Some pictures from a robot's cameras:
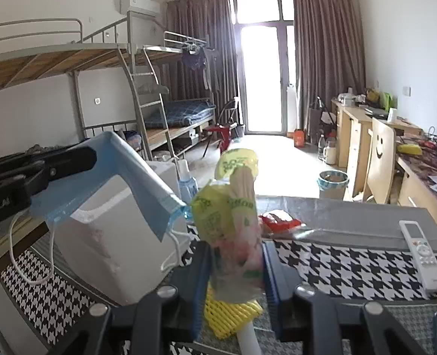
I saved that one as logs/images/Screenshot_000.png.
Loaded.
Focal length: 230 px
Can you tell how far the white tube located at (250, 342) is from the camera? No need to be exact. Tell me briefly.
About 22 centimeters from the camera.

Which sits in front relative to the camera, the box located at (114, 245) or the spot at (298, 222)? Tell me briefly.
The box located at (114, 245), by the look of it.

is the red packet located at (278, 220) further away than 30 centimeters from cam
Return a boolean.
true

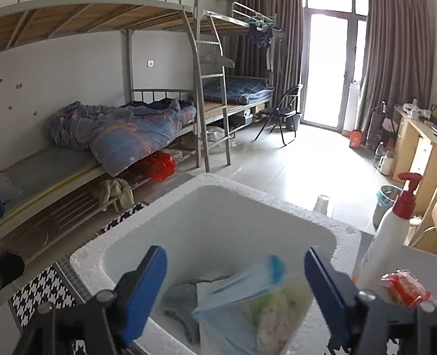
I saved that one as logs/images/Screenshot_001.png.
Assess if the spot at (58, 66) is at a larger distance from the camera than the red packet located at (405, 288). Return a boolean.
true

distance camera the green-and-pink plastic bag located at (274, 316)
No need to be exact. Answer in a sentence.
The depth is 18 centimeters.

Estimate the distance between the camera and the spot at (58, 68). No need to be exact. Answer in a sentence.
It's about 156 centimeters away.

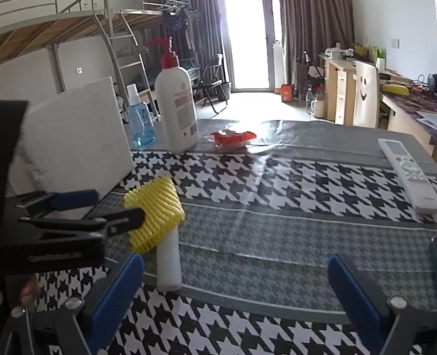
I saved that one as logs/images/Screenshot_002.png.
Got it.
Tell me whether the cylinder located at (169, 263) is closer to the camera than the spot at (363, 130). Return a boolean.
true

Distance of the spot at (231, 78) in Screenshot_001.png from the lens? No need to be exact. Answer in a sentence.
I'd estimate 344 centimeters.

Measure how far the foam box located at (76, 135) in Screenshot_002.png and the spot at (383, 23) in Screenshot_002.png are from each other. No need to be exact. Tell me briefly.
About 260 centimeters.

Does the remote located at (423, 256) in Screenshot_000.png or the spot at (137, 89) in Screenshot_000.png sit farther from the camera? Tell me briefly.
Probably the spot at (137, 89) in Screenshot_000.png.

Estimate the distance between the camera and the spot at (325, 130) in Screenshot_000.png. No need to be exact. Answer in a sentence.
Its depth is about 285 centimeters.

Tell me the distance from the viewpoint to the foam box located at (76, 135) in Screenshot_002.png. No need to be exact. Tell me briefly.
Looks like 26 centimeters.

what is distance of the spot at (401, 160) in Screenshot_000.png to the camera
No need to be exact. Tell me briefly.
Looks like 70 centimeters.

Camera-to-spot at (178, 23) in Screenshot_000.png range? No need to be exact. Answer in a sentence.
The depth is 347 centimeters.

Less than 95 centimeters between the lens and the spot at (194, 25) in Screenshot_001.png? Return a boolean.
false

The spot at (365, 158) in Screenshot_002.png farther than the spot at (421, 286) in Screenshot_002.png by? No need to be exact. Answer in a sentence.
The spot at (365, 158) in Screenshot_002.png is 18 centimeters farther back.

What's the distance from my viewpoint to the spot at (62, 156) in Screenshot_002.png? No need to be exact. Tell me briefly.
24 centimeters.

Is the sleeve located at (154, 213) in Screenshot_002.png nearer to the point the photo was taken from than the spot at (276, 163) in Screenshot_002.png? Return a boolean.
true

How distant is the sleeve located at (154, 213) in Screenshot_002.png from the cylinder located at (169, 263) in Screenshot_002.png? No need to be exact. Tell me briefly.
Roughly 6 centimeters in a straight line.

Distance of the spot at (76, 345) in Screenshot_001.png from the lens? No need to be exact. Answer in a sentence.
That's 20 centimeters.

